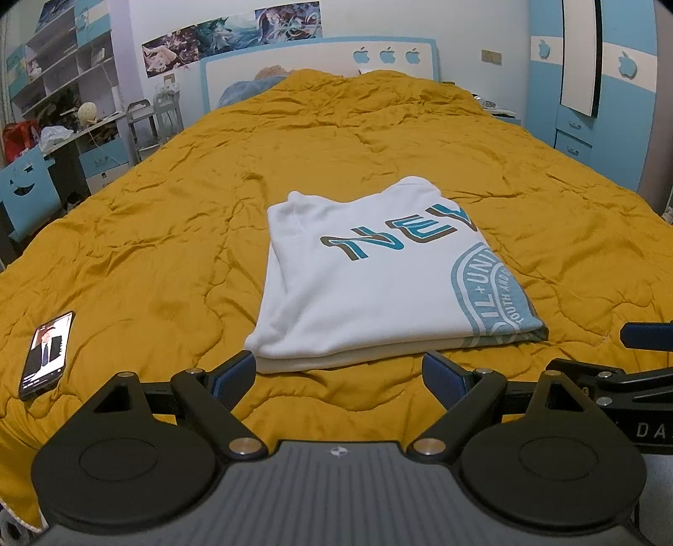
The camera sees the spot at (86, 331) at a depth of 26.9 cm.
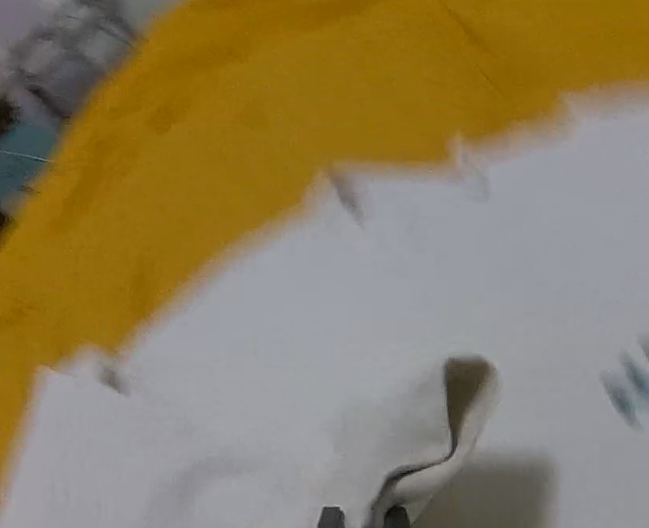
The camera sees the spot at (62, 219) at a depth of 77.4 cm.
